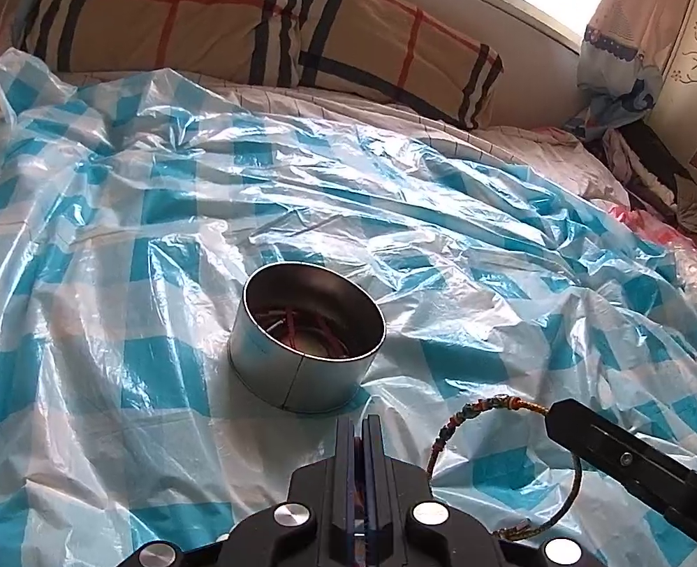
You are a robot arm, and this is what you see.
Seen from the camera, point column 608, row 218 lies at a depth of 66.5 centimeters.
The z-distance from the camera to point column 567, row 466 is 28.0 centimeters.
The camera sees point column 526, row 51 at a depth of 115.0 centimeters.
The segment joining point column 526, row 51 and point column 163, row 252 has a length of 131.0 centimeters.
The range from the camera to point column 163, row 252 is 32.4 centimeters.
